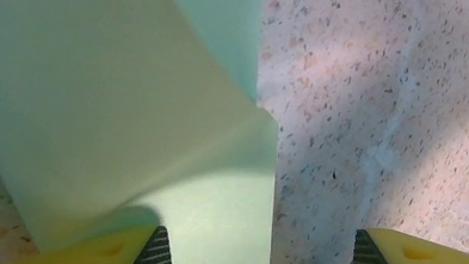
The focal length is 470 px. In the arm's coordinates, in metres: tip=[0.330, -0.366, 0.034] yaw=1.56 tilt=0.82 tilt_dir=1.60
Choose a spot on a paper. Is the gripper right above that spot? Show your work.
Paper: pixel (105, 112)
Where the gripper would land: (211, 211)
Error right in the image ≈ -0.018 m
Error up in the image ≈ 0.032 m
Image right, in the arm's axes = (cos(yaw), sin(yaw)) = (cos(1.56), sin(1.56)) = (0.011, 1.000)
Image up, in the arm's axes = (-sin(yaw), cos(yaw)) = (-1.000, 0.011)
Move = error right × image right + error up × image up = -0.018 × (0.011, 1.000) + 0.032 × (-1.000, 0.011) = (-0.032, -0.018) m
New position = tip + move = (0.330, -0.366) + (-0.032, -0.018) = (0.298, -0.384) m
Length of the move = √((-0.032)² + (-0.018)²) = 0.037 m
Lined up (within 0.02 m)? 0.037 ≥ 0.02, so no
